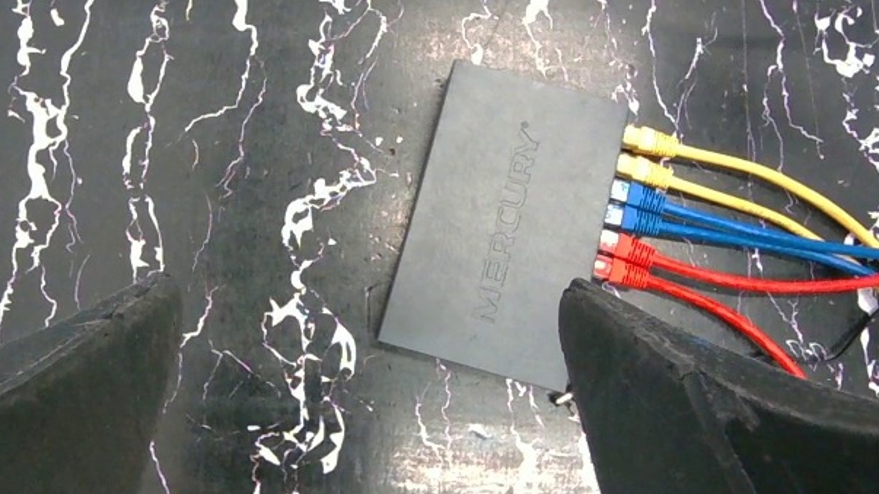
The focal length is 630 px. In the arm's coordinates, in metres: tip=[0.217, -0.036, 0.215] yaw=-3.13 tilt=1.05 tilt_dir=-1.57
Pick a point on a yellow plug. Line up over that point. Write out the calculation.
Yellow plug: at (646, 142)
Where the gripper would land: (365, 309)
Gap right in the image ≈ 0.155 m
Gap up in the image ≈ 0.091 m
Image right, in the arm's axes = (cos(yaw), sin(yaw)) = (cos(-3.13), sin(-3.13)) = (-1.000, -0.012)
Image up, in the arm's axes = (-sin(yaw), cos(yaw)) = (0.012, -1.000)
Move = gap right × image right + gap up × image up = 0.155 × (-1.000, -0.012) + 0.091 × (0.012, -1.000) = (-0.154, -0.093) m
New position = tip + move = (0.217, -0.036) + (-0.154, -0.093) = (0.063, -0.129) m
Distance to move = √((-0.154)² + (-0.093)²) = 0.180 m
Lined up already (within 0.02 m)? 0.180 ≥ 0.02, so no
